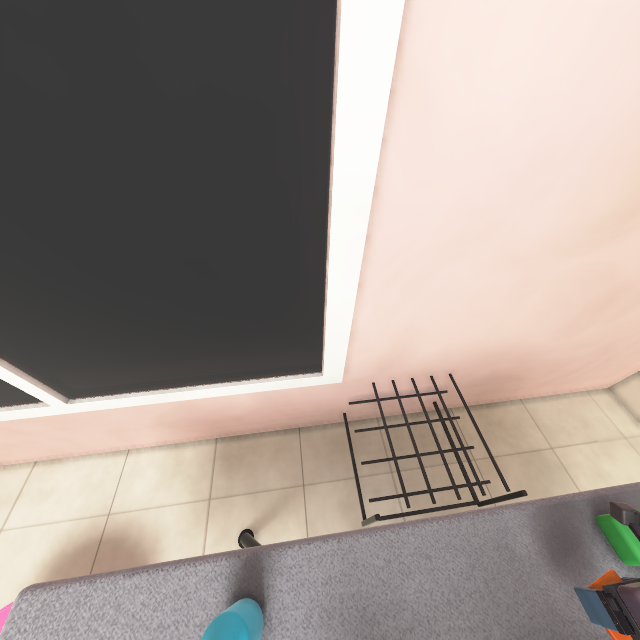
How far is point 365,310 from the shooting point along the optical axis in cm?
79.6

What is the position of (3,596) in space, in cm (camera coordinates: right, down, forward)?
(-125.2, 109.4, 104.9)

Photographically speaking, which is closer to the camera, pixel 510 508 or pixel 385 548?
pixel 385 548

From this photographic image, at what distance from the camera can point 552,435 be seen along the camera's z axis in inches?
58.31

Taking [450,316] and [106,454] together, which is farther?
[106,454]

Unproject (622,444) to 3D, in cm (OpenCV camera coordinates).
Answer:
(166.0, 68.3, 145.5)

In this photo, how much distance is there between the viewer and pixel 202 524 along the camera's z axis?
1.204 metres

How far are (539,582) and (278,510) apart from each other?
1.051 m

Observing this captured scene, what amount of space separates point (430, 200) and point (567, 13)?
280 millimetres

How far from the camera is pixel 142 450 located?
140.1 centimetres

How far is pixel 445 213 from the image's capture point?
58.2 centimetres

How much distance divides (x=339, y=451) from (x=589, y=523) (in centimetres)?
102.2

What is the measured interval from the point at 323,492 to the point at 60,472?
4.334 ft

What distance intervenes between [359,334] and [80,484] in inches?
61.53

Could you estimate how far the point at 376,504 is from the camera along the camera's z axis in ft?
4.141

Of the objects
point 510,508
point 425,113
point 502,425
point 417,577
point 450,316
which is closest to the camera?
point 425,113

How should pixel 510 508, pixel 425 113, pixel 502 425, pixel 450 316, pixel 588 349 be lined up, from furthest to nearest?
pixel 502 425
pixel 588 349
pixel 450 316
pixel 510 508
pixel 425 113

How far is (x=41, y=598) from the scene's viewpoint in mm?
457

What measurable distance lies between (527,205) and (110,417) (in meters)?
1.575

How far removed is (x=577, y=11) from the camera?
36.9 cm

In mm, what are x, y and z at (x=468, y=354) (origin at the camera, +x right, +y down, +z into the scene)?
(612, 142, 1093)

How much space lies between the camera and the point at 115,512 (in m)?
1.228
